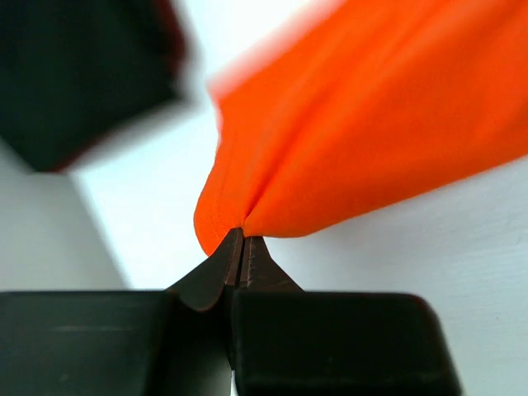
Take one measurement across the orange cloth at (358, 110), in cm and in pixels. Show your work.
True size ~ 15.2 cm
Endpoints: (326, 19), (392, 202)
Size in pixels = sqrt((392 - 326)**2 + (202 - 19)**2) = 195 px
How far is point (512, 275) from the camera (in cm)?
24.5
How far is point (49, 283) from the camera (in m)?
0.391
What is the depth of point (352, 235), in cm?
28.6
